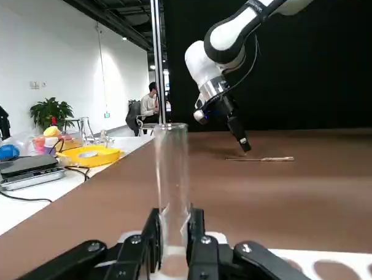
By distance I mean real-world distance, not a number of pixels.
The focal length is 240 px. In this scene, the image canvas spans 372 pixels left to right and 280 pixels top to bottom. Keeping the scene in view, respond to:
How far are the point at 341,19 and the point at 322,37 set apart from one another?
0.379 ft

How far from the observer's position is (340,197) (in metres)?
0.43

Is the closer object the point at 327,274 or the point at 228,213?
the point at 327,274

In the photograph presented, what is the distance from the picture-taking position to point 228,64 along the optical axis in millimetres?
677

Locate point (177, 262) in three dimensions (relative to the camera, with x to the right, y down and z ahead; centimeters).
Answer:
(-0.5, 7.1, 13.6)

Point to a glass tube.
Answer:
(172, 184)

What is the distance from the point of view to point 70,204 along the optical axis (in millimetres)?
468

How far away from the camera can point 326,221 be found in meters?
0.35

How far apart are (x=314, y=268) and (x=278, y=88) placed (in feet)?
3.71

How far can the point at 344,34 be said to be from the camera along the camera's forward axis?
1.15 meters

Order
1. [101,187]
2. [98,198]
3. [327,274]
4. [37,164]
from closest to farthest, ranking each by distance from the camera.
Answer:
1. [327,274]
2. [98,198]
3. [101,187]
4. [37,164]

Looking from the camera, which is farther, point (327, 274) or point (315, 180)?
point (315, 180)

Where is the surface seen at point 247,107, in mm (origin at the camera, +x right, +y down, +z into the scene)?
(339, -178, 1303)

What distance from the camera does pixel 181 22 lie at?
1.28 m

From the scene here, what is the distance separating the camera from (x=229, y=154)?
808 millimetres

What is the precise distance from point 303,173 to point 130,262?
1.888 feet

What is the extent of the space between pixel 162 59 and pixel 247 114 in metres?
0.55

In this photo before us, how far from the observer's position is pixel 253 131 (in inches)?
49.49
